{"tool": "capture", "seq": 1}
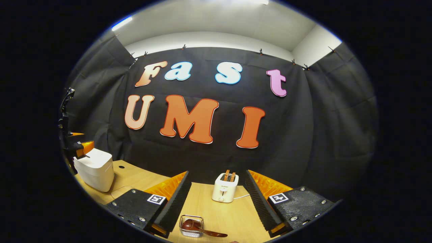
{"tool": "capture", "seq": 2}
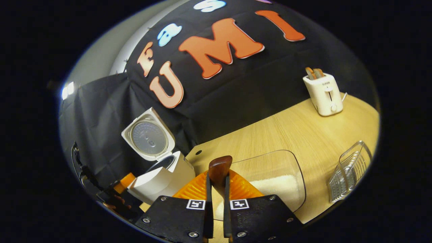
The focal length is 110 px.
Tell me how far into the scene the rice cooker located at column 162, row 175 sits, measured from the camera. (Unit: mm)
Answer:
247
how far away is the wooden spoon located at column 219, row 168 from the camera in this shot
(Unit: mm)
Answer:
110
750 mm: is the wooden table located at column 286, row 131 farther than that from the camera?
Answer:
No.
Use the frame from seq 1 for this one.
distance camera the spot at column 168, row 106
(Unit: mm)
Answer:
720
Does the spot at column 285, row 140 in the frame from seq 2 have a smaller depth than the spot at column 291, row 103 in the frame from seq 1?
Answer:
Yes.
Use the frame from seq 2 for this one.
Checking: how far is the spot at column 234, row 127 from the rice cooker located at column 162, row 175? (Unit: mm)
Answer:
560
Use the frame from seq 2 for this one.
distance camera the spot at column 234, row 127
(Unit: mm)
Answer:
719
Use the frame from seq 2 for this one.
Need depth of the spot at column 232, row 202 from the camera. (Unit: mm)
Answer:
65
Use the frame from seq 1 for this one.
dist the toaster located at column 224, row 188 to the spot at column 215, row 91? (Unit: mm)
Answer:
705
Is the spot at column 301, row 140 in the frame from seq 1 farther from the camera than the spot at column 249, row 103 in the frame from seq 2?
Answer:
Yes.
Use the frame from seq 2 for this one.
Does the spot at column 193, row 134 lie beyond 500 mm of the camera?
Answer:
Yes.
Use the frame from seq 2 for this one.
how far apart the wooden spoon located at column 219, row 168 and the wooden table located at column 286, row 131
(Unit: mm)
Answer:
435
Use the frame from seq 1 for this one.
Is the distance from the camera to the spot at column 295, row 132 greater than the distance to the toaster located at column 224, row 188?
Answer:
Yes.
